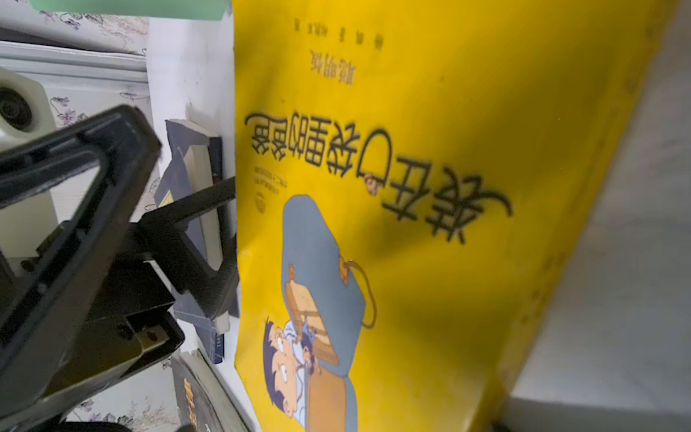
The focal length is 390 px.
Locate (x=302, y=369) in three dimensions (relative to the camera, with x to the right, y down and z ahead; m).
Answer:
(-0.017, 0.055, 0.149)

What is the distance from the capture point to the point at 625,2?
6.0 centimetres

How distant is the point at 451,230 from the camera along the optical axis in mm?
87

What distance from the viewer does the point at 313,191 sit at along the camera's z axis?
0.420 feet

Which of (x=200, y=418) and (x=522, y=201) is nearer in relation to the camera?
(x=522, y=201)

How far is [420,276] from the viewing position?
9.5cm

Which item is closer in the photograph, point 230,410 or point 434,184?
point 434,184

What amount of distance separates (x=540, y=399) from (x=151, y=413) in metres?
0.665

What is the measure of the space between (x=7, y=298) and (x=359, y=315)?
0.327 ft

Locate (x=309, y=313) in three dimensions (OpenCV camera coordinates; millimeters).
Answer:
(-13, 33, 139)

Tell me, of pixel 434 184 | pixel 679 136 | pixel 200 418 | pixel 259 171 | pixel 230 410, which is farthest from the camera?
pixel 200 418

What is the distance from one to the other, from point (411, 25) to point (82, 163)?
0.094 metres

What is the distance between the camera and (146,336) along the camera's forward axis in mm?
180

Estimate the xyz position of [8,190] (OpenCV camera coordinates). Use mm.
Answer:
(-93, -6, 106)

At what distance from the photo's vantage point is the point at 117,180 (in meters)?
0.105

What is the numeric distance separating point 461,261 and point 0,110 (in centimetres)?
20.0

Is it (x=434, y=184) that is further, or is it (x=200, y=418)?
(x=200, y=418)

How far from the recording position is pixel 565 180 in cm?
6.9

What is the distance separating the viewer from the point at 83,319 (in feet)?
0.351

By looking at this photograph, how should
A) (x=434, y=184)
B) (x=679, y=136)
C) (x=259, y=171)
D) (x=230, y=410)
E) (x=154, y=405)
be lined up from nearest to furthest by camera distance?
1. (x=679, y=136)
2. (x=434, y=184)
3. (x=259, y=171)
4. (x=230, y=410)
5. (x=154, y=405)

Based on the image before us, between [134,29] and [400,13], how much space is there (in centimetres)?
69.4

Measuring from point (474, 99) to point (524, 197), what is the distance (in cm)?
2.1

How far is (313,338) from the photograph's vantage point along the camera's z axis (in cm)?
13.9
